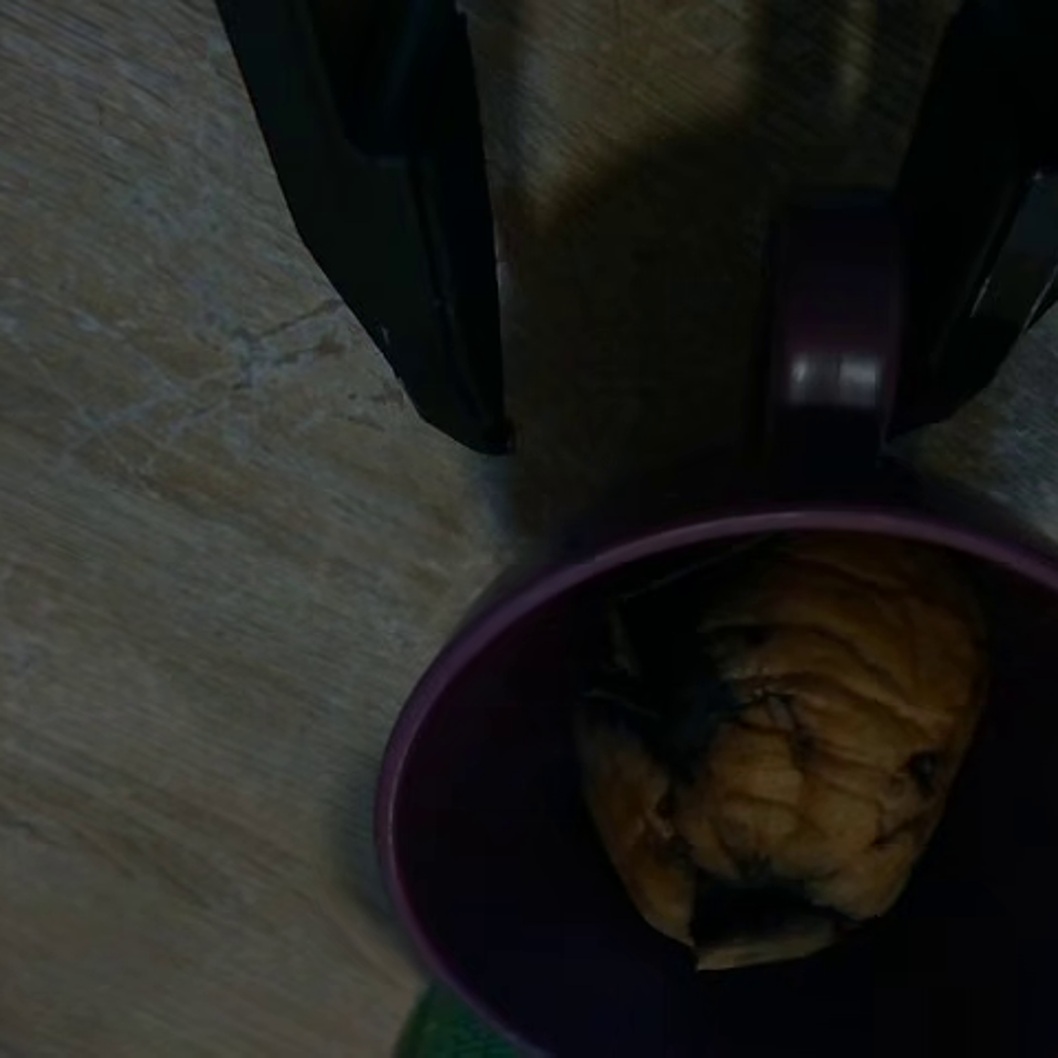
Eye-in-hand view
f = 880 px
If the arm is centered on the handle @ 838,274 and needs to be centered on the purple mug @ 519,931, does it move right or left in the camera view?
left
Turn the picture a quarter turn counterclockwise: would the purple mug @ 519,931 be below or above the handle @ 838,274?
below
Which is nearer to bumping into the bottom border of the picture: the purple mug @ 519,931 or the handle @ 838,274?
the purple mug
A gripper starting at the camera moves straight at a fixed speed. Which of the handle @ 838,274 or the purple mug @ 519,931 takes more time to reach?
the purple mug
